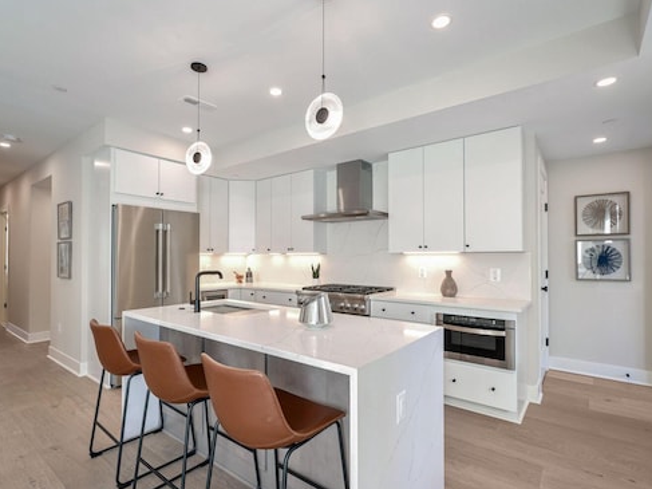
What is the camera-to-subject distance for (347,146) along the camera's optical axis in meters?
3.78

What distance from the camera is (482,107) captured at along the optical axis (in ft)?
9.22

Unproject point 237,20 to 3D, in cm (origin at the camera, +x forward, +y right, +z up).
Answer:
(218, -54, 134)

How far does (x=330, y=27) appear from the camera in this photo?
2257mm

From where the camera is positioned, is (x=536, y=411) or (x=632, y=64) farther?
(x=536, y=411)

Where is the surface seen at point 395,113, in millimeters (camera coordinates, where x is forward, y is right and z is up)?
(3089, 581, 1102)

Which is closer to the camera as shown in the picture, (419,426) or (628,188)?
(419,426)

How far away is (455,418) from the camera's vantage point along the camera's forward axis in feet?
9.97

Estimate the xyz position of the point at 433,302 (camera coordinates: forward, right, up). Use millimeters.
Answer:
(3355, 983, -535)

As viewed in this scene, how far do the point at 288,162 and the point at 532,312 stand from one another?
10.0 ft

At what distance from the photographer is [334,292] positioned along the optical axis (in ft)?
13.3

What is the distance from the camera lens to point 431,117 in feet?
9.80

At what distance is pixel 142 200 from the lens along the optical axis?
4.06 meters

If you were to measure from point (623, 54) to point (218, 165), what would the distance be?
13.2ft

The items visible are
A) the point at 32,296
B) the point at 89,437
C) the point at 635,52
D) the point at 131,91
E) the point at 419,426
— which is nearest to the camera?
the point at 419,426

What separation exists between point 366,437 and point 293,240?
11.9 feet

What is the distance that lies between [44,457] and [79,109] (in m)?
2.99

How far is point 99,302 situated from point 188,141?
2130mm

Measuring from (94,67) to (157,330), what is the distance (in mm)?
2040

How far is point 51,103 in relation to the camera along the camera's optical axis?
3.29 meters

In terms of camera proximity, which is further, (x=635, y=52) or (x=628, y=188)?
(x=628, y=188)

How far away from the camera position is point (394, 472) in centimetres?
153

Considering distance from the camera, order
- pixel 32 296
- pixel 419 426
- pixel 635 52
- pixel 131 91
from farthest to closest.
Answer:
pixel 32 296
pixel 131 91
pixel 635 52
pixel 419 426
